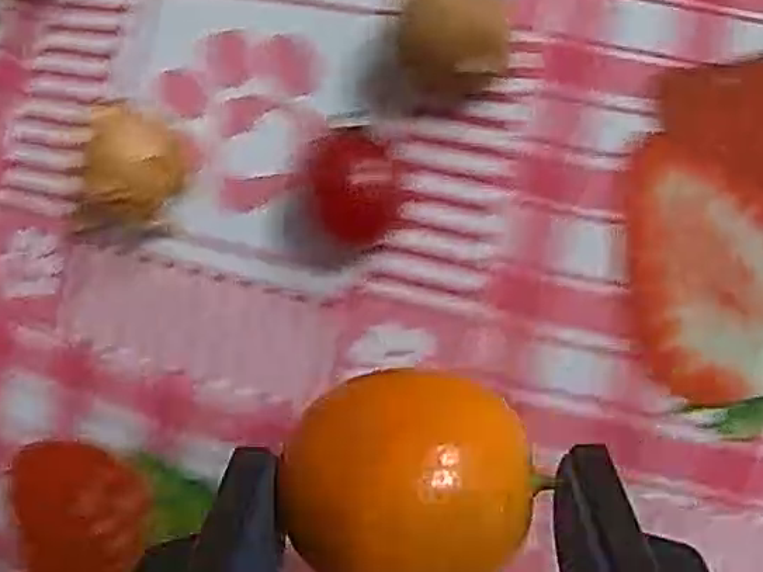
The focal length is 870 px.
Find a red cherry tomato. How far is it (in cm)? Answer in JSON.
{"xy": [357, 184], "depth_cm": 16.9}
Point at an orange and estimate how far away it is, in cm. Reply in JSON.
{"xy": [406, 485], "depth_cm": 10.6}
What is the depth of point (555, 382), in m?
0.164
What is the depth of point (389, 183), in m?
0.170
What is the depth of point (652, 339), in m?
0.161
